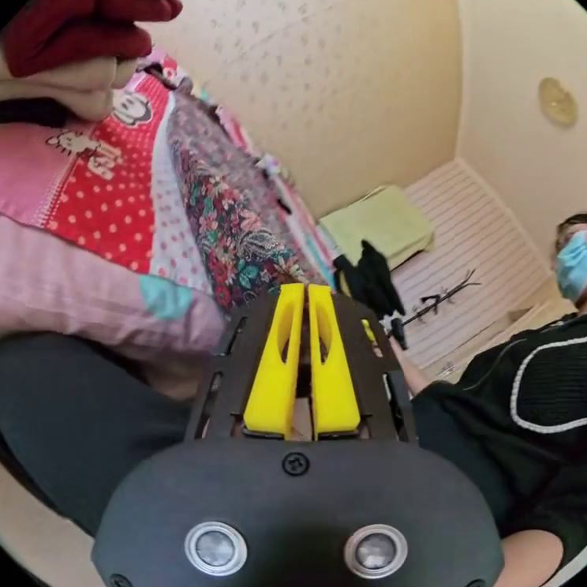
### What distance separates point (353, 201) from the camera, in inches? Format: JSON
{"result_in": 119.8}

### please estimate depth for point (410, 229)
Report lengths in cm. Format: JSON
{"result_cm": 270.2}

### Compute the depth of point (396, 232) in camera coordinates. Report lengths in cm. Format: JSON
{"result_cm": 275.7}

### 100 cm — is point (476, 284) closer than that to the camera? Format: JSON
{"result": false}

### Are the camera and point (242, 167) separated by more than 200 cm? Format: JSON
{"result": false}

